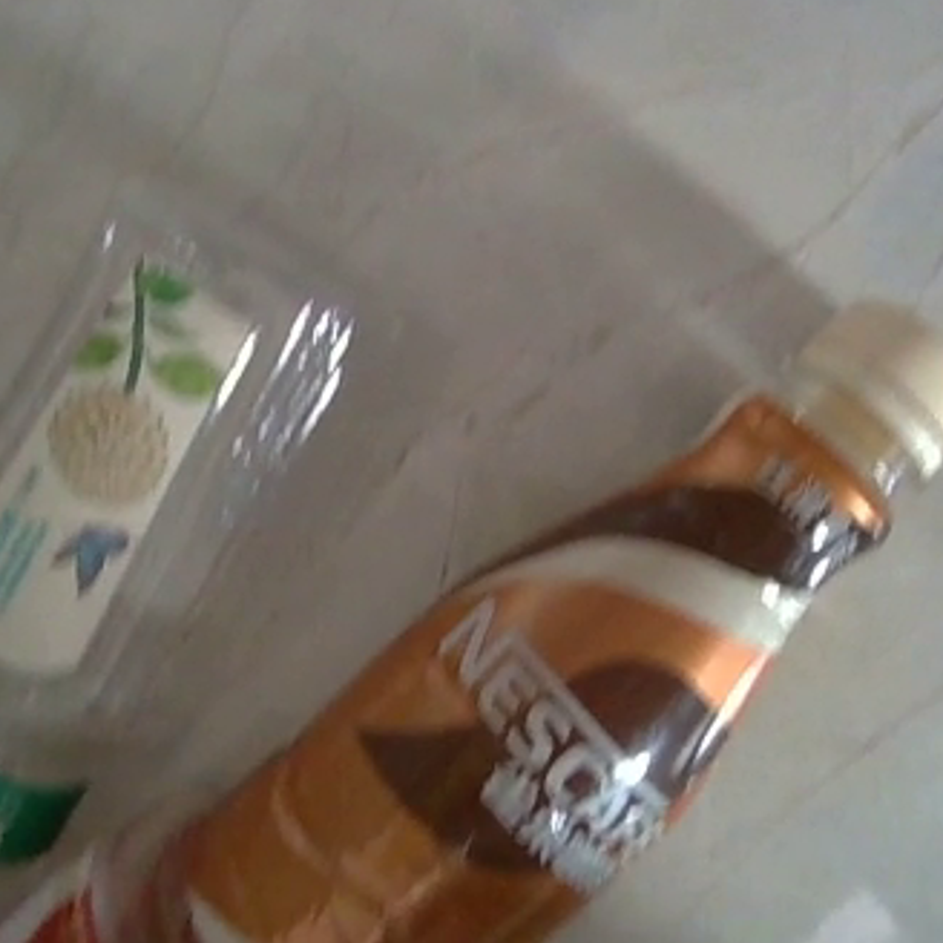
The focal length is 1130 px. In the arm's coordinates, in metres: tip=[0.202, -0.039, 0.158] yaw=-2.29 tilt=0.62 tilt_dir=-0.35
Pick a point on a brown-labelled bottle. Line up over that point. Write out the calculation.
Brown-labelled bottle: pixel (608, 725)
Spot straight below the gripper: (558, 597)
Gap right in the picture ~ 0.008 m
Gap up in the picture ~ -0.020 m
Picture right, in the arm's axes = (cos(yaw), sin(yaw)) = (cos(-2.29), sin(-2.29)) = (-0.659, -0.752)
Picture up, in the arm's axes = (-sin(yaw), cos(yaw)) = (0.752, -0.659)
Move = gap right * picture right + gap up * picture up = 0.008 * (-0.659, -0.752) + (-0.020) * (0.752, -0.659) = (-0.020, 0.007) m
New position = tip + move = (0.202, -0.039) + (-0.020, 0.007) = (0.182, -0.032) m
Length of the move = sqrt((-0.020)**2 + 0.007**2) = 0.021 m
Lined up before the move (within 0.02 m)? 0.021 >= 0.02, so no
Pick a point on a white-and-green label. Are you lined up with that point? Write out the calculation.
White-and-green label: pixel (104, 498)
Spot straight below the gripper: (558, 597)
Gap right in the picture ~ -0.080 m
Gap up in the picture ~ 0.017 m
Picture right, in the arm's axes = (cos(yaw), sin(yaw)) = (cos(-2.29), sin(-2.29)) = (-0.659, -0.752)
Picture up, in the arm's axes = (-sin(yaw), cos(yaw)) = (0.752, -0.659)
Move = gap right * picture right + gap up * picture up = -0.080 * (-0.659, -0.752) + 0.017 * (0.752, -0.659) = (0.066, 0.049) m
New position = tip + move = (0.202, -0.039) + (0.066, 0.049) = (0.268, 0.010) m
Length of the move = sqrt(0.066**2 + 0.049**2) = 0.082 m
Lined up (within 0.02 m)? 0.082 >= 0.02, so no
